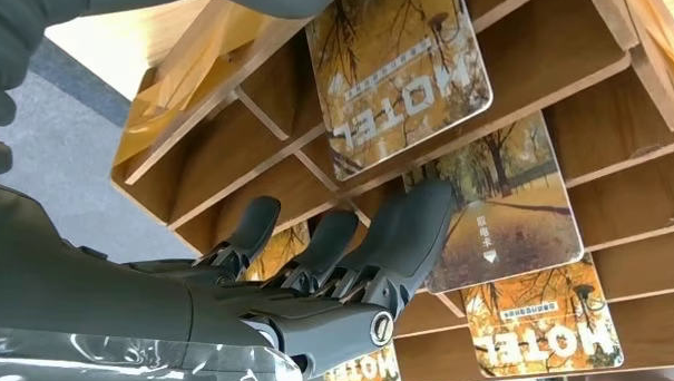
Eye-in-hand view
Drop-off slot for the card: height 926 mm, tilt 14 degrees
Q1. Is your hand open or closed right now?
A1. My hand is open, with its dark fingers extended.

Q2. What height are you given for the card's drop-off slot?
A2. The height given for the drop-off slot is 926 mm.

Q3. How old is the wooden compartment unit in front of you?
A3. I can't tell its age from the photo.

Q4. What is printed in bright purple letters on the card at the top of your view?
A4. The large letters on that card are white, not purple, and they read MOTEL.

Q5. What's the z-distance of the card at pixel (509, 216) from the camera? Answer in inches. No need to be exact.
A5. 6 inches

